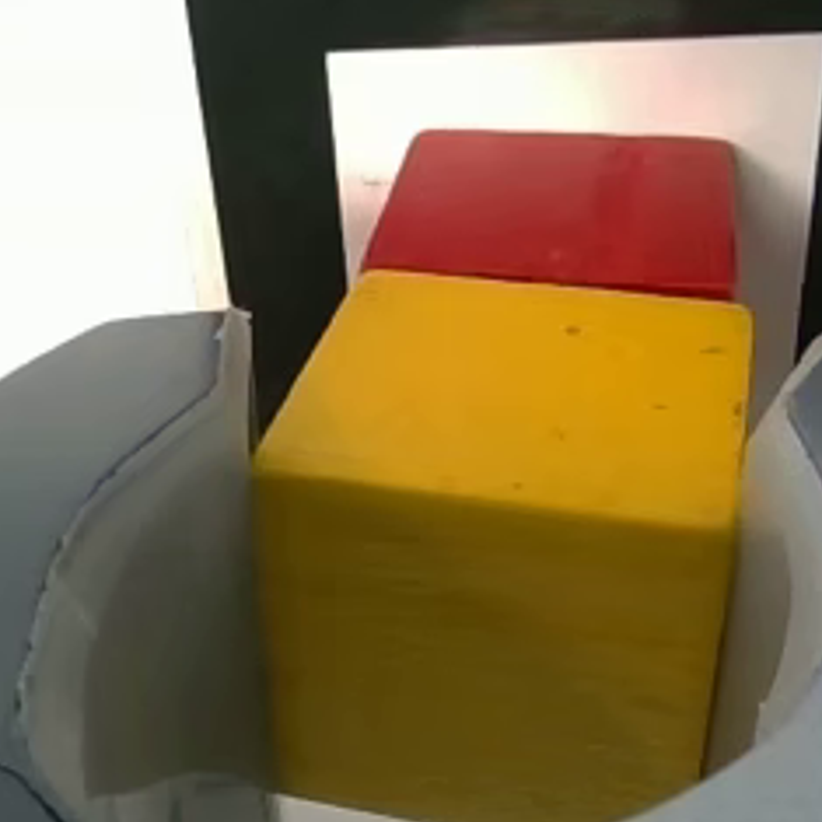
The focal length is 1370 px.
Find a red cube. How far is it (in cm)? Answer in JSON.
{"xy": [561, 211], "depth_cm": 15.3}
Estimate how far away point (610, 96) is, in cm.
17.2
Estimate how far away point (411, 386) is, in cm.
11.8
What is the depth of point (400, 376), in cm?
11.9
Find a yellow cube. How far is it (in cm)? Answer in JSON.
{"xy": [501, 550], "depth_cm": 10.5}
